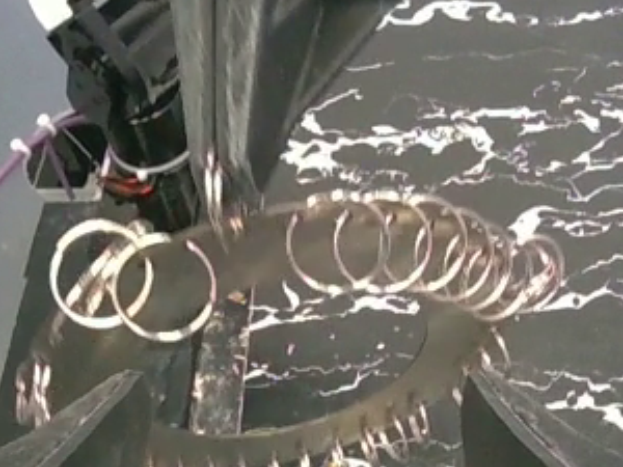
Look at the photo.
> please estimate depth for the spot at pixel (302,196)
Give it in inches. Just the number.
22.2
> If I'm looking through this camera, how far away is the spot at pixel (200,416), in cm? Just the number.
47.9
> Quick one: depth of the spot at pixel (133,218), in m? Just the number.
0.568
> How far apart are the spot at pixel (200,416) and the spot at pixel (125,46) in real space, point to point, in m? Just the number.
0.220
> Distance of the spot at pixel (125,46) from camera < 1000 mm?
yes
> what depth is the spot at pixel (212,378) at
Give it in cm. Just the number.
49.3
